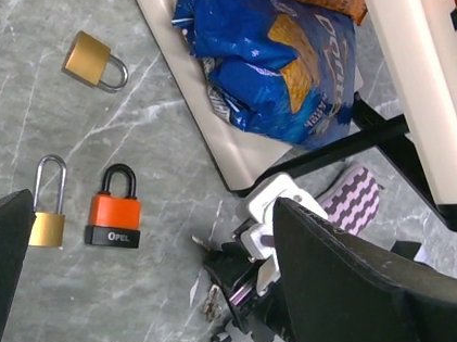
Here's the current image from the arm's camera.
(1) Gripper stays still; the blue bag near <282, 73> moves. Left or right in the image to align?
Solution: left
(2) Is the brass padlock near <87, 60> within 20 centimetres of the gripper's fingertips in a straight line? True or false?
Solution: false
(3) Looking at the picture, is the orange padlock near <116, 215> to the right or to the left of the fingertips?
Solution: left
(4) If the gripper travels 5 centimetres the way it's pointing, do its fingertips pass the point level with the orange padlock near <116, 215>? True or false?
Solution: false
